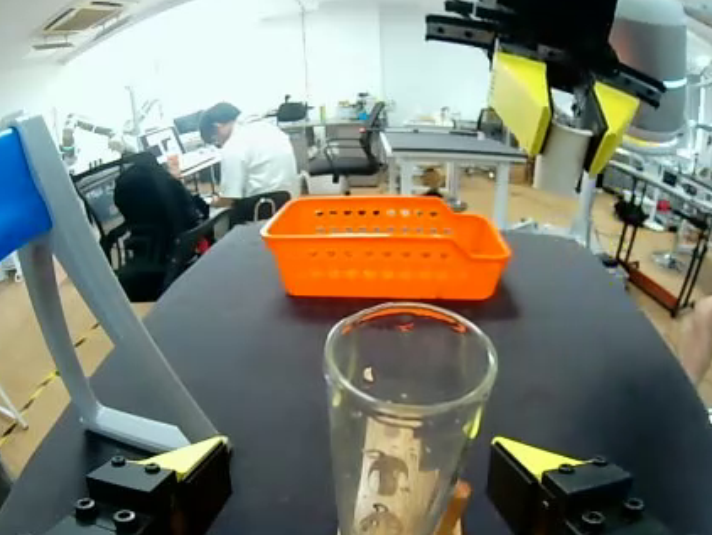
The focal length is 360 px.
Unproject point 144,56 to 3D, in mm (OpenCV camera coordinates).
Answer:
(-2490, -2633, 3199)

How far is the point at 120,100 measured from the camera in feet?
8.480

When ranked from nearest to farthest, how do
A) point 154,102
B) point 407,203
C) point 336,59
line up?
point 407,203
point 154,102
point 336,59

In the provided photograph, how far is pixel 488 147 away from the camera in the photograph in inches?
68.18

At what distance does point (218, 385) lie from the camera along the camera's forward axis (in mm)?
317

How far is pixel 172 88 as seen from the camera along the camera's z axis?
462.6 cm

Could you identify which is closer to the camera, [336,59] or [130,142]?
[130,142]

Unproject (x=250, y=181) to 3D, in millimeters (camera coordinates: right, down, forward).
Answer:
(-477, -402, 1562)

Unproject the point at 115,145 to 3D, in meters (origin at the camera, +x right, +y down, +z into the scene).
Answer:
(-1.711, -0.937, 2.058)

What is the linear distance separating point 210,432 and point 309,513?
9.4 cm

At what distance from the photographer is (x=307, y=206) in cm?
52.8

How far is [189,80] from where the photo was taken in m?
4.588

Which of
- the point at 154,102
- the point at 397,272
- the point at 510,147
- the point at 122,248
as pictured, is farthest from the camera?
the point at 154,102

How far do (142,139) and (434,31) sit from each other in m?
2.137

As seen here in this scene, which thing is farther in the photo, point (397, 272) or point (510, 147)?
point (510, 147)

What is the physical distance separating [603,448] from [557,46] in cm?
29.6

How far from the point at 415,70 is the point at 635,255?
3.627m

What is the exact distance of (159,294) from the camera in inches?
43.05

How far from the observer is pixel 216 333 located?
1.287 ft

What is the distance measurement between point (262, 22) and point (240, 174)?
4.194m

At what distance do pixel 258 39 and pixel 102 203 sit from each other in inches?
176.93

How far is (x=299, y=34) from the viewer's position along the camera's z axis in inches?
167.50
